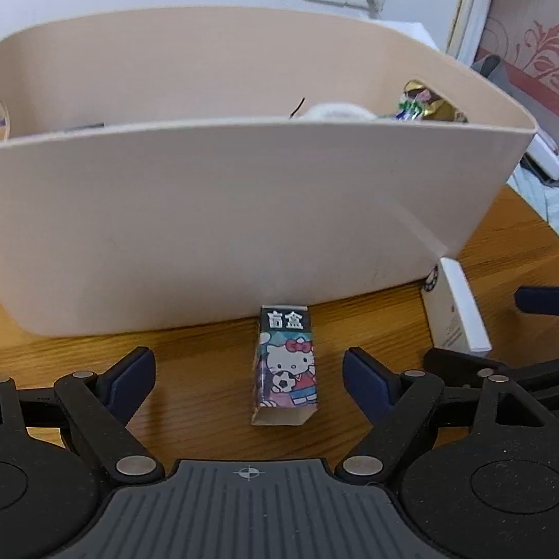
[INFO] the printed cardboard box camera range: 154 mm
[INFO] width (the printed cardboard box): 25 mm
